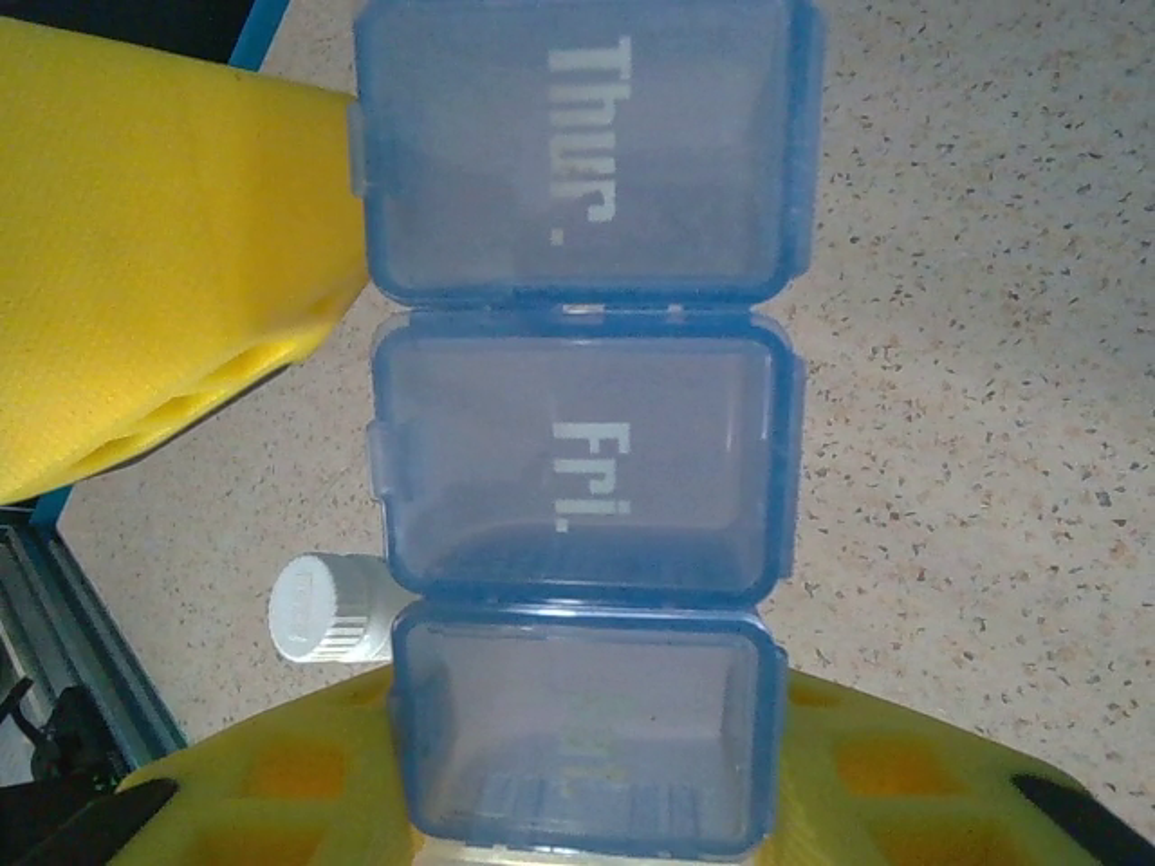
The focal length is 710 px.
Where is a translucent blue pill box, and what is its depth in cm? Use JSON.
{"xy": [587, 729], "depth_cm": 7.0}
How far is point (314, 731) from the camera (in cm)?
7.2
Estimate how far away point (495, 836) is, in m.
0.07
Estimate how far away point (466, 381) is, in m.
0.07
